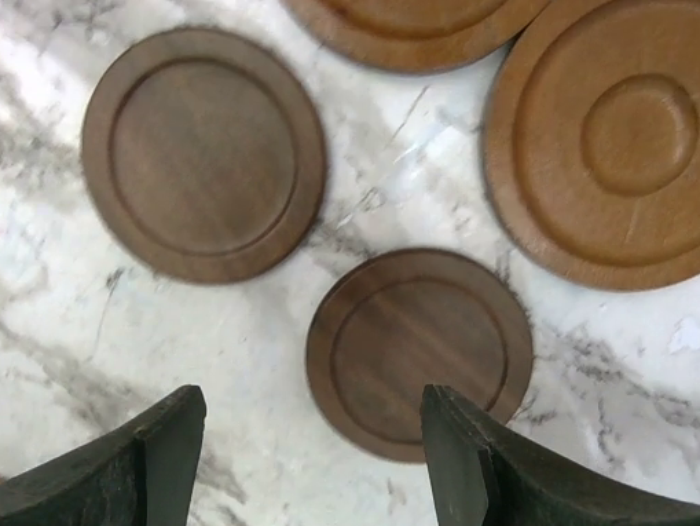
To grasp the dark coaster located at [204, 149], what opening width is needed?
8.8 centimetres
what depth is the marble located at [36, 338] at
22.3 centimetres
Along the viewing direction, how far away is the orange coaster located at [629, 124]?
18.7 centimetres
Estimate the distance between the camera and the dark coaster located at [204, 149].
19.4 centimetres
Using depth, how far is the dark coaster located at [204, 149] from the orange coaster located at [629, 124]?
15.0 centimetres
